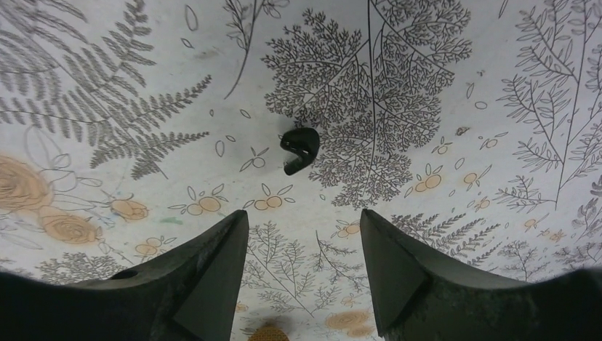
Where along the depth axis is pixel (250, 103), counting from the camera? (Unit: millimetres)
140
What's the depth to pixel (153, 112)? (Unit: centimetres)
13.8
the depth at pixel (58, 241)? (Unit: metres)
0.188
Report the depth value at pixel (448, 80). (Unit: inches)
5.6
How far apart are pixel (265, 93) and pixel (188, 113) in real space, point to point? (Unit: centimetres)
3.5
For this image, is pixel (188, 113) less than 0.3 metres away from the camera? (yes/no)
yes
